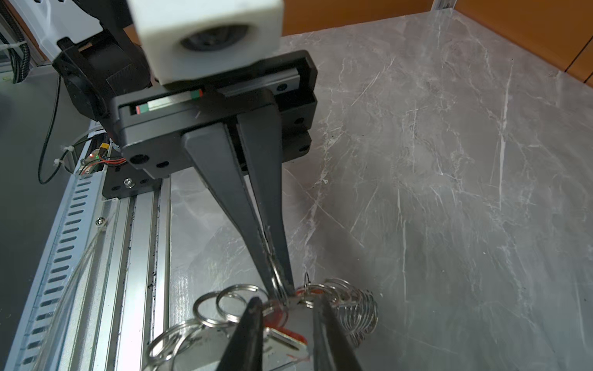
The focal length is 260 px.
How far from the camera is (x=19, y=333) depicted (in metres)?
0.248

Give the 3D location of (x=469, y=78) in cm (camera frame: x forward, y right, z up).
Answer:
(47.4, 31.7, 18.6)

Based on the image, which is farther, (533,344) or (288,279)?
(533,344)

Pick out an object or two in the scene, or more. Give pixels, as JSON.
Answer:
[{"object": "orange-red tag", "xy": [285, 330]}]

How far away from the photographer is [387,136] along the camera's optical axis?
392mm

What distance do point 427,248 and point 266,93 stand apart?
254 millimetres

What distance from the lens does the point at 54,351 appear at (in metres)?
0.241

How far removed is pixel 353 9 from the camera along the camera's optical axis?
2.057 ft

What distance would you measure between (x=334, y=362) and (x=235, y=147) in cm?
9.0

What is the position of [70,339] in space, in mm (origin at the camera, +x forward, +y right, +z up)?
(247, -207, -131)

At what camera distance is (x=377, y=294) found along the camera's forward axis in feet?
0.882

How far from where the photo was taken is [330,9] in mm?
606

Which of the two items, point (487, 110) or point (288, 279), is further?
point (487, 110)

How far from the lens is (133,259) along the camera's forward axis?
0.289 meters

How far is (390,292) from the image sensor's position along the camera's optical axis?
0.270 m

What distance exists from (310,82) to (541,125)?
0.450m

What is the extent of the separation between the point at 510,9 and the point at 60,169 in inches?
35.59
